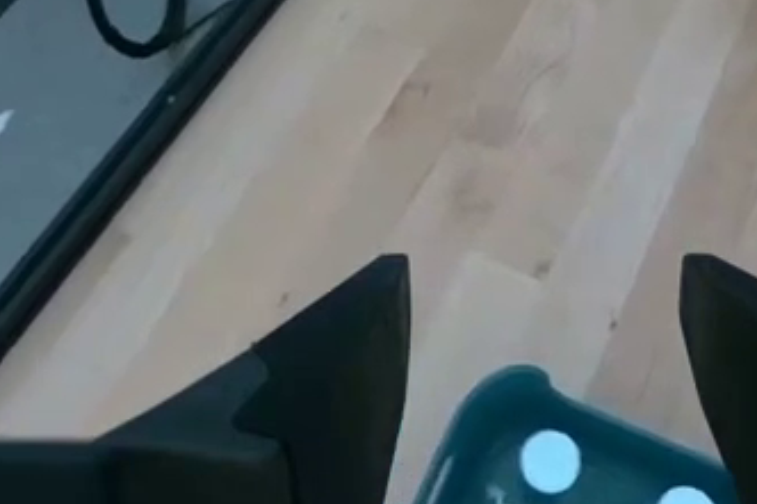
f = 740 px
The round white cap at pixel [550, 461] is roughly 26 millimeters across.
The camera sees the round white cap at pixel [550, 461] at a depth of 326 millimeters.
